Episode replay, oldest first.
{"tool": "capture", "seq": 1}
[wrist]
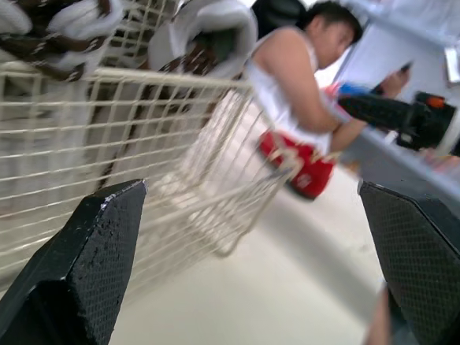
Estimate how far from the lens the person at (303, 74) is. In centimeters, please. Roughly 97.0 cm.
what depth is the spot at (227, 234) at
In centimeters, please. Estimated at 29.1 cm.
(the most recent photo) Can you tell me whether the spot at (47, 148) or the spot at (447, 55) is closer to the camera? The spot at (47, 148) is the nearer one.
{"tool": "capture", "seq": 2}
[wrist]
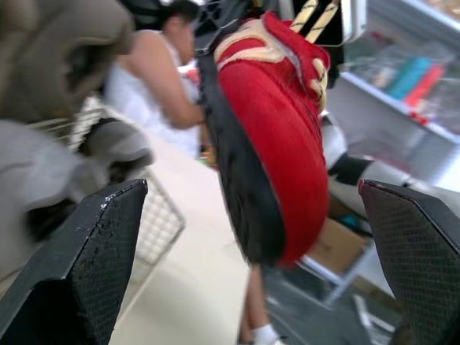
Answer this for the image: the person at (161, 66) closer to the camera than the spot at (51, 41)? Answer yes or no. No.
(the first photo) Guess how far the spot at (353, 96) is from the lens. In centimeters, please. The spot at (353, 96) sits about 32.6 cm away.
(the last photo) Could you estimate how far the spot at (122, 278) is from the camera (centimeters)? 8.1 cm or so.
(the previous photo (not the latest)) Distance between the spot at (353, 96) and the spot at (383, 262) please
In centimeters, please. Around 27.5 cm, point to point.
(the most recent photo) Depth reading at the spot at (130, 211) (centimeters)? About 8.6 cm.
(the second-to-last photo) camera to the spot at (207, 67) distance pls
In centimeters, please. Roughly 19.9 cm from the viewpoint.
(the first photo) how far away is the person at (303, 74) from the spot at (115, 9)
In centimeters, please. It's about 93.1 cm.
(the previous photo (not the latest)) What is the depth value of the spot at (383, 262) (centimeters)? 8.8 cm.
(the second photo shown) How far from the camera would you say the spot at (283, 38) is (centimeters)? 14.0 cm or so.
